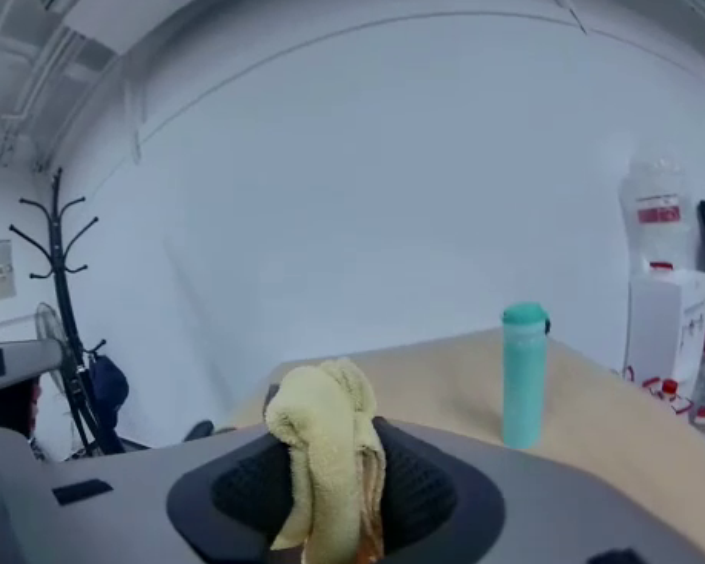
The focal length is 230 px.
Input: Next: the cloth at pixel (327,471) or point (223,252), which is closer to the camera?
Output: the cloth at pixel (327,471)
Input: How far apart are point (538,411) and the cloth at pixel (327,471) in real space, point to point?
Output: roughly 0.381 metres
Input: Which one is closer to the lens, point (481,366) or point (424,209), in this image?
Output: point (481,366)
Input: Is point (538,411) nearer the camera than point (255,357), or is it the reverse?
Output: point (538,411)
Input: how far away is point (334,217) from point (407,346)
Output: roughly 0.574 metres
Input: Q: distance between point (424,209) and point (481,366)?
Output: roughly 0.571 metres
Input: How far does point (407,346) lie from the point of view of this shot?
Output: roughly 0.864 metres
Input: Please compute the straight-line distance between point (223,252) and point (255,357).
Output: roughly 0.519 metres
